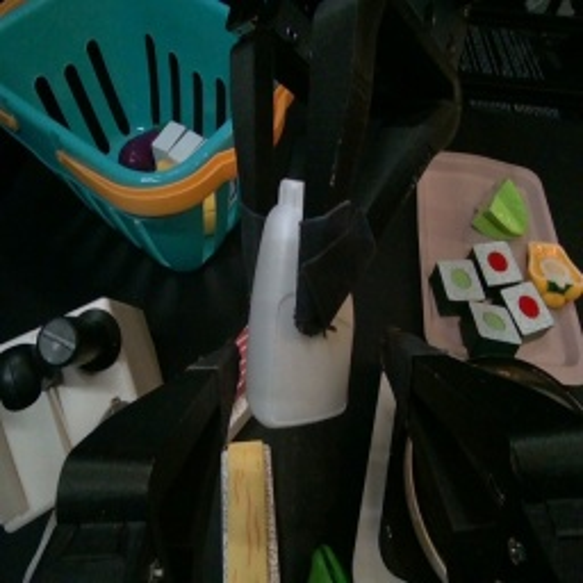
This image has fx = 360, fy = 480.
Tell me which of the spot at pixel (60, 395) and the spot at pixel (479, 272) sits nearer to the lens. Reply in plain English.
The spot at pixel (60, 395) is the nearer one.
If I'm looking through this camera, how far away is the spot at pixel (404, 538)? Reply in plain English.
Its depth is about 0.22 meters.
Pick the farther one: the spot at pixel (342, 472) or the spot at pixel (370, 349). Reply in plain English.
My answer is the spot at pixel (370, 349).
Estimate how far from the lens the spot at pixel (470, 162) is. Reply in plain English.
About 0.37 meters from the camera.
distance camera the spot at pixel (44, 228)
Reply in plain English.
Somewhere near 0.32 meters.
